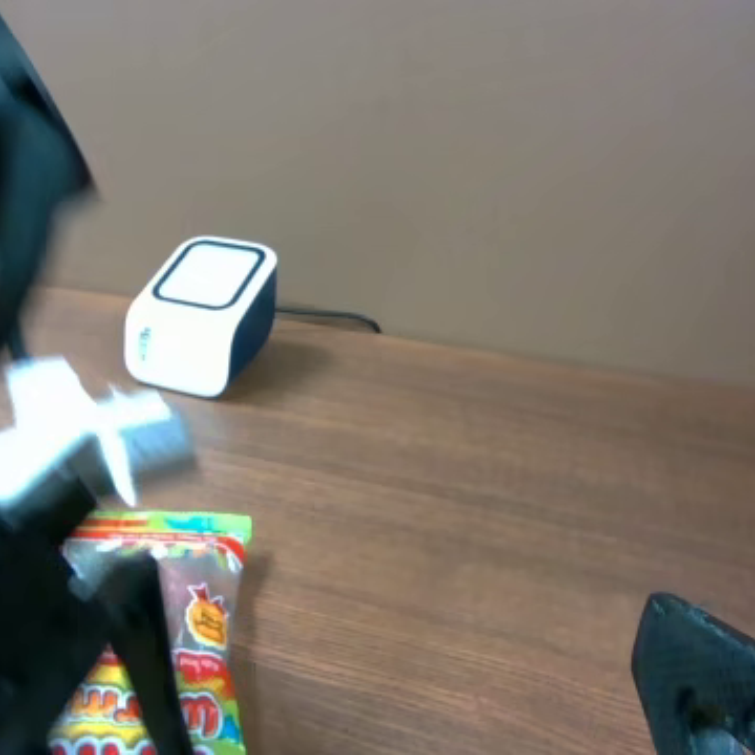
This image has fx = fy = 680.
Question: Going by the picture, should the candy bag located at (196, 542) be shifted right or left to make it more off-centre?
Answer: Left

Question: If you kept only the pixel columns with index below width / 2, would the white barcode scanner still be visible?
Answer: Yes

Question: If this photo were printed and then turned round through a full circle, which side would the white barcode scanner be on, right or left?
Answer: Left

